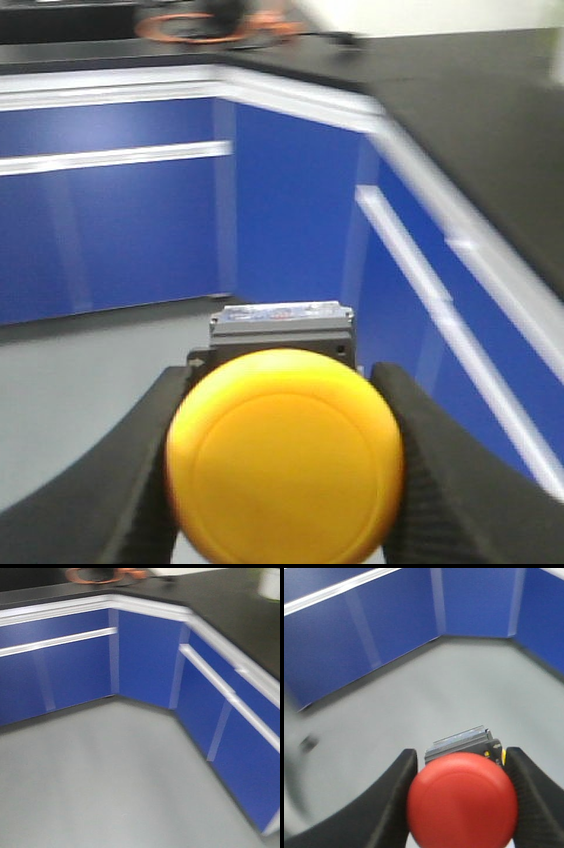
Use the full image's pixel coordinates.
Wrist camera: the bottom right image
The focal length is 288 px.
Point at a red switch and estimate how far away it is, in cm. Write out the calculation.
Position in the image: (462, 798)
Edges: (407, 799), (516, 799)
Apparent span = 516 - 407 = 109 px
True span ~ 3.4 cm
Depth = focal length * true span / apparent span = 288 * 3.4 / 109 = 9.0 cm
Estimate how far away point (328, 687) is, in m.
1.480
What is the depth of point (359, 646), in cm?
146.2
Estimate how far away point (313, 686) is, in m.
1.435
